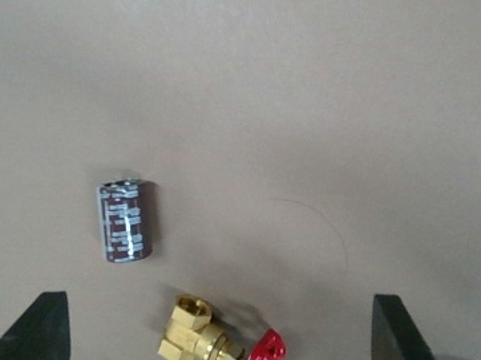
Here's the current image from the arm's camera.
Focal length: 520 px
Input: The dark brown cylindrical electrolytic capacitor: how wide, in centimetres?
Output: I'd put it at 2.5 cm.
Input: Camera-to-dark brown cylindrical electrolytic capacitor range, in centimetres?
Output: Depth: 30.7 cm.
Input: How far does the dark brown cylindrical electrolytic capacitor extend at its longest, in centimetres?
Output: It's about 4.8 cm long.
